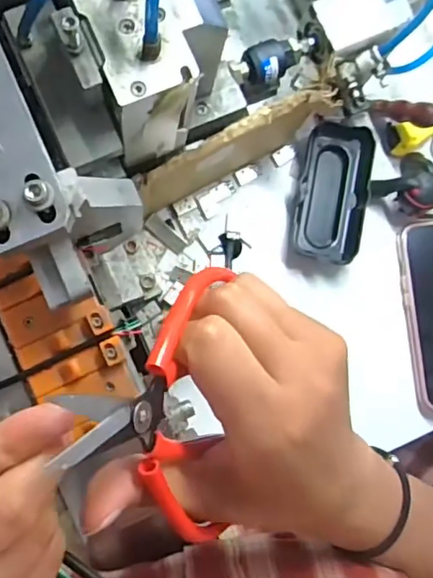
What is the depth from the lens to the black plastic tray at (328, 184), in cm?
44.0
